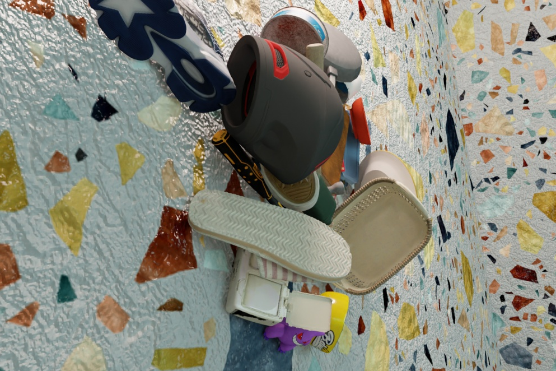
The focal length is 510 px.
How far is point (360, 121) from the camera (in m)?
1.261
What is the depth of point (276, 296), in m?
0.795
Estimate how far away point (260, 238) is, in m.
0.767
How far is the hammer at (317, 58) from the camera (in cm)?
96.5
